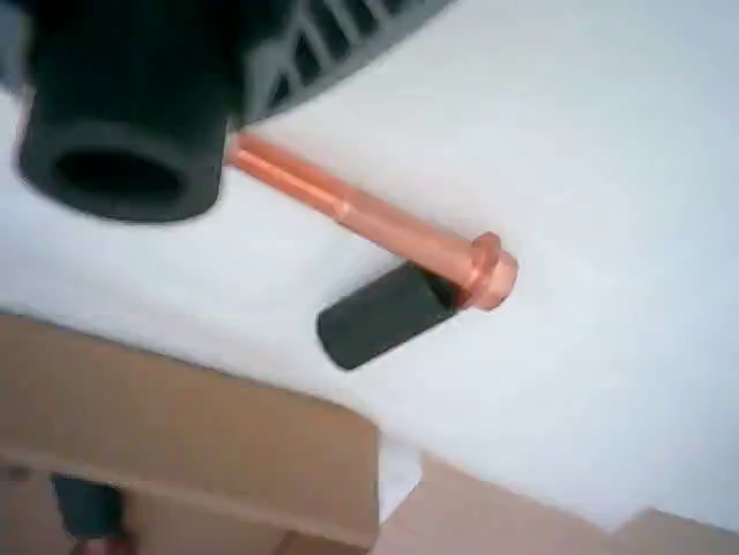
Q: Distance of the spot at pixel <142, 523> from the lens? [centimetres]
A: Roughly 20.3 centimetres from the viewpoint.
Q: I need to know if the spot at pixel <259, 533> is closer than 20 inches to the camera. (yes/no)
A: yes
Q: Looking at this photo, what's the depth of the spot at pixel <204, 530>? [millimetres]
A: Estimated at 205 millimetres.
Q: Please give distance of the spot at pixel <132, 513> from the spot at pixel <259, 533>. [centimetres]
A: Around 4.9 centimetres.
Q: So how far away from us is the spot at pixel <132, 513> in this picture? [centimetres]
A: That's 20.3 centimetres.
